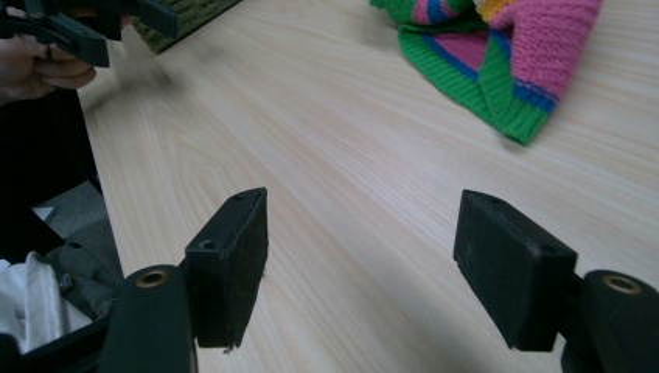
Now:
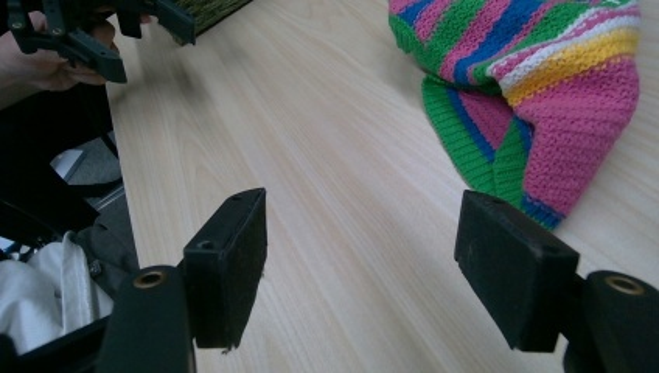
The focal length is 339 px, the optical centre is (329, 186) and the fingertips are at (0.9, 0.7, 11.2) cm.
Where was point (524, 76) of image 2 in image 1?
out of view
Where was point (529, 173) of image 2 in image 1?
[515, 58]
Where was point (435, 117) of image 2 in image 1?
[415, 58]
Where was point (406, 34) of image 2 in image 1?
out of view
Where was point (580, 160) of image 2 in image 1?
[562, 41]
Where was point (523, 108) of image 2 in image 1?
[498, 16]
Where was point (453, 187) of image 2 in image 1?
[444, 108]
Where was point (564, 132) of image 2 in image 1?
[543, 16]
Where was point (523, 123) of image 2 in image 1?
[500, 36]
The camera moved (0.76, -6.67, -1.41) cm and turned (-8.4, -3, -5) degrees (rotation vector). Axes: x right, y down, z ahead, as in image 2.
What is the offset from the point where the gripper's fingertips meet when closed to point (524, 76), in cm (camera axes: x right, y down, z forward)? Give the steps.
Match in image 1: out of view, so can't triangulate
Estimated depth ≈ 16.9 cm
Right of the camera = (x − centre x) × depth / focal length = (524 − 329) × 16.9 / 339 = 9.7 cm
Down from the camera = (y − centre y) × depth / focal length = (76 − 186) × 16.9 / 339 = -5.5 cm
From the fingertips = (right, down, depth) − fingertips = (9.7, -5.5, 16.9) − (0.9, 0.7, 11.2) = (8.8, -6.2, 5.7) cm
Would the fingertips close on that exact spot? no
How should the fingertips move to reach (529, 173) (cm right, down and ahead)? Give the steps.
Match in image 1: (515, 58)
Lens distortion: small
Without the rotation = (515, 58) rotated by (8.4, 3, 5) degrees = (567, 12)
Shift in y = 12 − 173 = -161 px
Pixels from centre = 12 − 186 = -174 px
Depth = (focal length × move down − pixels from centre × move ahead) / shift = (339 × (-6.67) − (-174) × (-1.41)) / (-161) = (-2261.13 − 245.34) / (-161) = -2506.47 / (-161) = 15.6 cm
Right of the camera = (x − centre x) × depth / focal length = (529 − 329) × 15.6 / 339 = 9.2 cm
Down from the camera = (y − centre y) × depth / focal length = (173 − 186) × 15.6 / 339 = -0.6 cm
From the fingertips = (right, down, depth) − fingertips = (9.2, -0.6, 15.6) − (0.9, 0.7, 11.2) = (8.3, -1.3, 4.4) cm
Would the fingertips close on that exact spot? no
